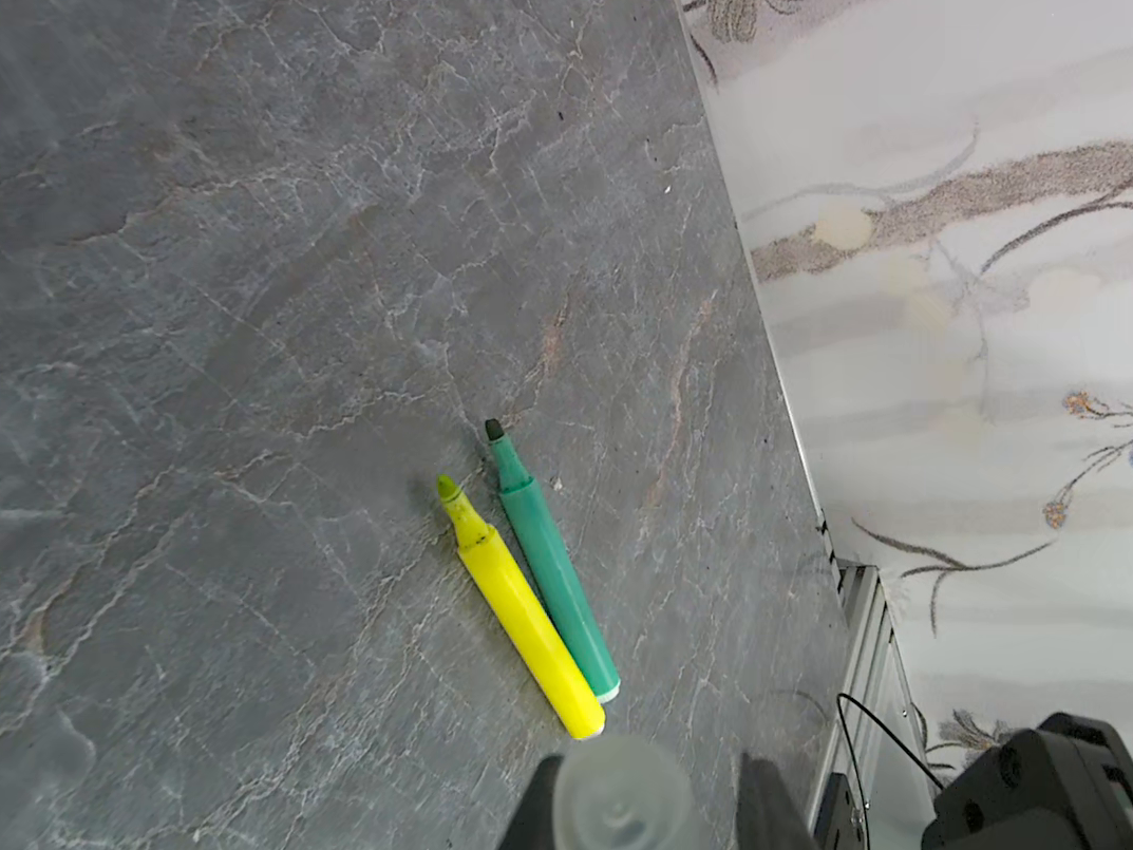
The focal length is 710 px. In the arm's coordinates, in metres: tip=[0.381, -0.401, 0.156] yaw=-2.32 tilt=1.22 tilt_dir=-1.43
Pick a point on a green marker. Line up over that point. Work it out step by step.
Green marker: pixel (525, 502)
Going straight down, the gripper lands at: (124, 744)
Gap right in the image ≈ 0.111 m
Gap up in the image ≈ 0.068 m
Image right, in the arm's axes = (cos(yaw), sin(yaw)) = (cos(-2.32), sin(-2.32)) = (-0.681, -0.732)
Image up, in the arm's axes = (-sin(yaw), cos(yaw)) = (0.732, -0.681)
Move = gap right · image right + gap up · image up = 0.111 · (-0.681, -0.732) + 0.068 · (0.732, -0.681) = (-0.026, -0.128) m
New position = tip + move = (0.381, -0.401) + (-0.026, -0.128) = (0.355, -0.529) m
Distance to move = √((-0.026)² + (-0.128)²) = 0.131 m
Lined up already (within 0.02 m)? 0.131 ≥ 0.02, so no
